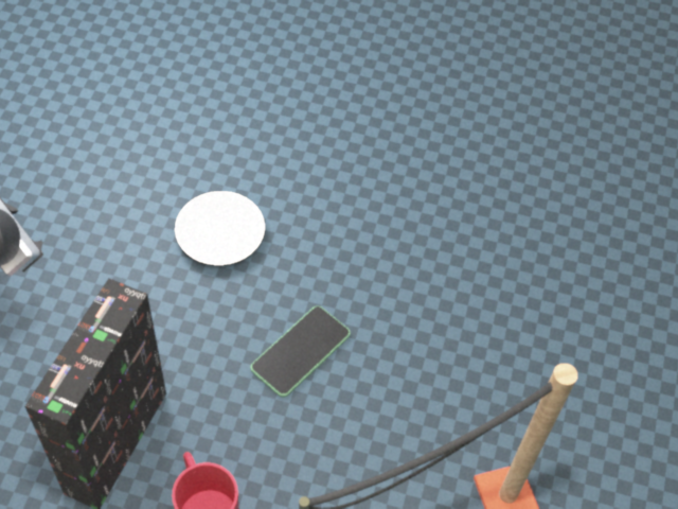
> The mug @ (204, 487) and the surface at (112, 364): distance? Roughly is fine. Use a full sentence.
Taking depth into account, the mug @ (204, 487) and the surface at (112, 364) are 1 ft apart.
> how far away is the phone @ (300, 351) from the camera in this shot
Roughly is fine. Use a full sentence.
From the viewpoint of this photo, the phone @ (300, 351) is 5 ft away.
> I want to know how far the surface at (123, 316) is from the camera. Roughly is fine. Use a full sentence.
The estimated depth of the surface at (123, 316) from the camera is 4 ft.
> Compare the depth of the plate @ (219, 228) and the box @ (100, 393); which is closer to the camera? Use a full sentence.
Of the plate @ (219, 228) and the box @ (100, 393), the lower depth value goes to the box.
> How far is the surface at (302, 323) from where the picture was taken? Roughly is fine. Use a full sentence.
From the look of it, the surface at (302, 323) is 6 ft from the camera.
